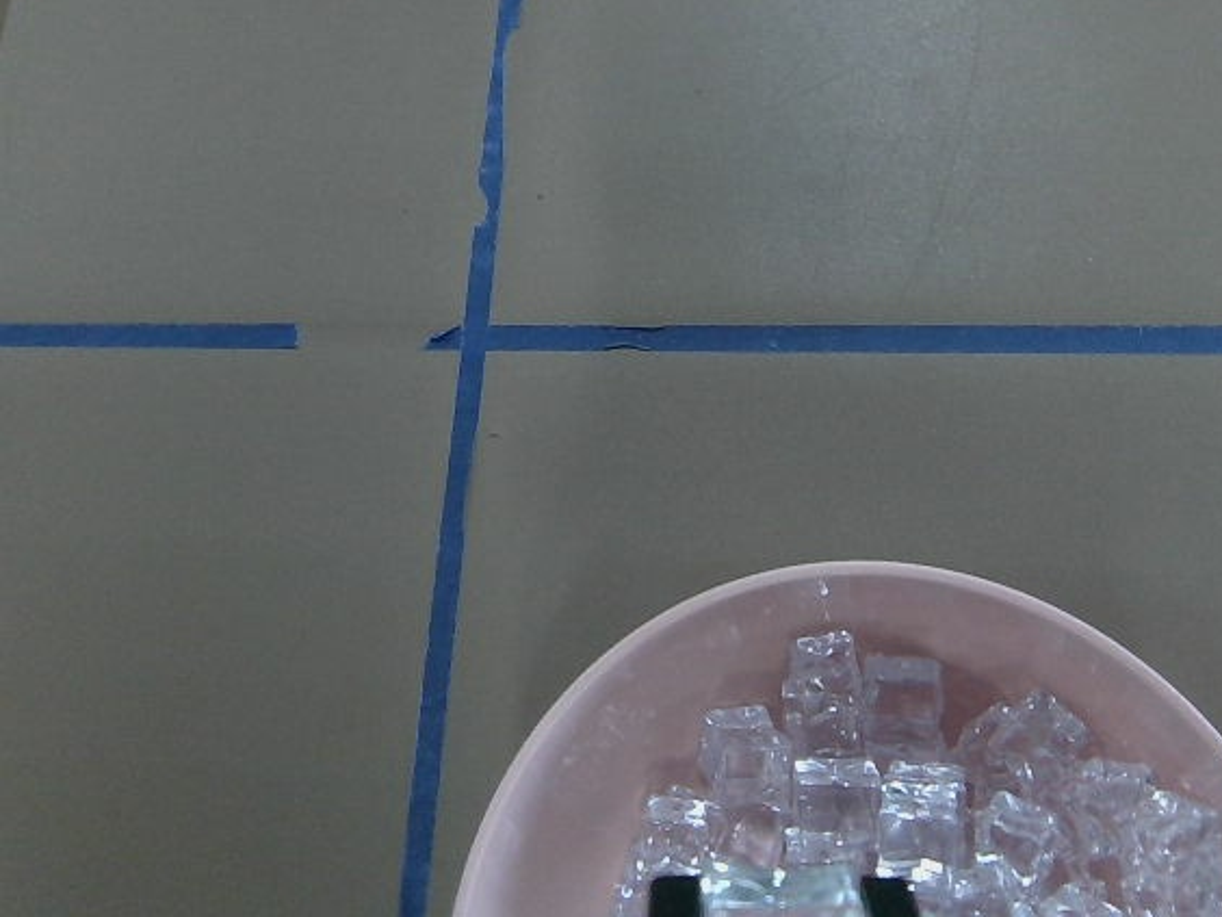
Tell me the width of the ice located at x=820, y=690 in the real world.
roughly 2.3 centimetres

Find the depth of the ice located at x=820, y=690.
roughly 29.7 centimetres

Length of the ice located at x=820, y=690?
roughly 3.6 centimetres

